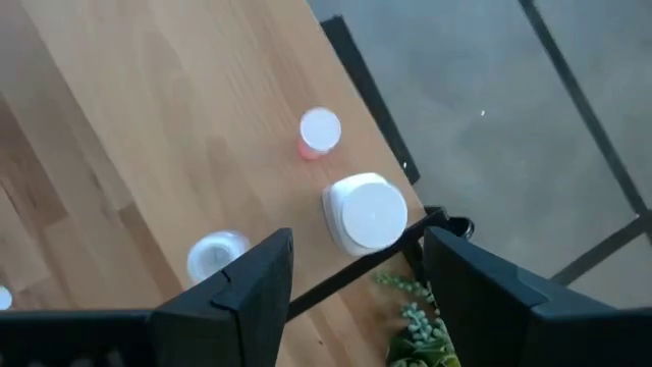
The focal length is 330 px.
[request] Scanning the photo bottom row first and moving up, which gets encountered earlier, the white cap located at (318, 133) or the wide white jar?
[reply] the wide white jar
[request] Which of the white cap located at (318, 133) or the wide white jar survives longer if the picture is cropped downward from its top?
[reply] the wide white jar
